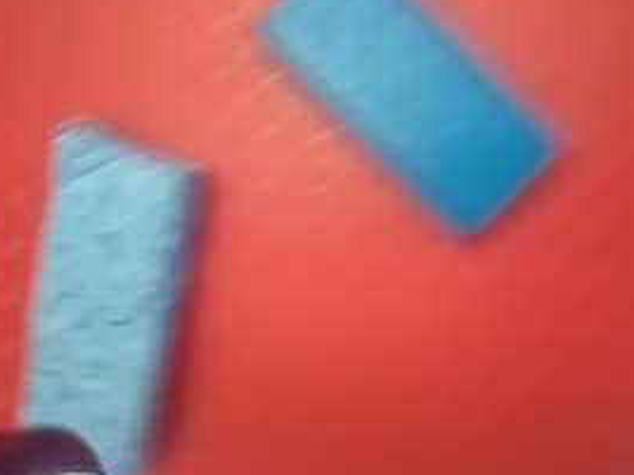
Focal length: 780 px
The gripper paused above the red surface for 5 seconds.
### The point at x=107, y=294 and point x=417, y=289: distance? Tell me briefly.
Close to 6.3 cm.

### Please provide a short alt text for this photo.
Two blue rectangular pieces lie on a red surface.

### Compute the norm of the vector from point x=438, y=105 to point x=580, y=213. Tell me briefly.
About 4.2 cm, straight-line.

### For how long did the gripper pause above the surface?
The gripper paused for 5 seconds.

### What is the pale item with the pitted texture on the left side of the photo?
It is an oblong block that may be a sponge or a piece of foam, although this is not certain.

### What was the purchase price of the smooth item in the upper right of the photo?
The photo cannot tell.

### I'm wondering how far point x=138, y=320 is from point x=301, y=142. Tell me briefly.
5.0 cm or so.

